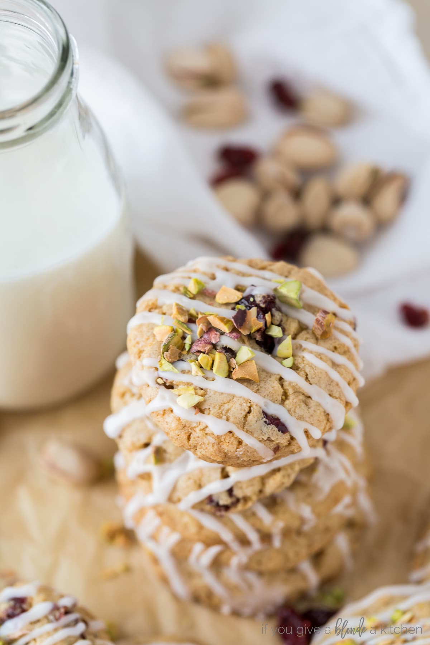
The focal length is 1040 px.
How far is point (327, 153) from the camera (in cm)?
36.1
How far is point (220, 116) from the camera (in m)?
0.367
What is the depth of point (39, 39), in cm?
27.3
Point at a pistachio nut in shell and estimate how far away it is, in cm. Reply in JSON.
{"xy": [201, 66], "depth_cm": 37.3}
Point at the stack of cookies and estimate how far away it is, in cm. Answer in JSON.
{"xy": [241, 433], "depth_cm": 24.5}
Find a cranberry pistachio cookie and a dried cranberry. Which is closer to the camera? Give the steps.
Cranberry pistachio cookie: pixel (243, 360), depth: about 24.8 cm
Dried cranberry: pixel (238, 156), depth: about 36.4 cm
Depths: 24.8 < 36.4
Closer to the camera: cranberry pistachio cookie
